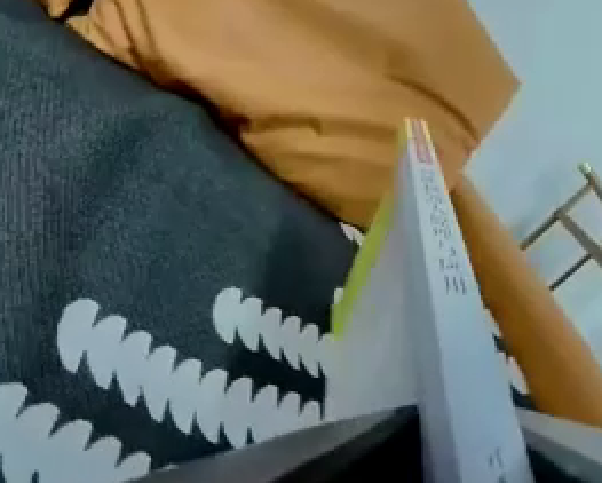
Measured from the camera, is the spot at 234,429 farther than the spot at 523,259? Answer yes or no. no
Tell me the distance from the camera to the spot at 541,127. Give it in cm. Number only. 62.5
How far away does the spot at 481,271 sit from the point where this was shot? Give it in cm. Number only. 43.4
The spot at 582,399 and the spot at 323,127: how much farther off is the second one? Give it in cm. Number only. 15.4
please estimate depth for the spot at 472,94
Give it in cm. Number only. 44.4
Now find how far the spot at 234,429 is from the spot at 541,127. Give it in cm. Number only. 80.4
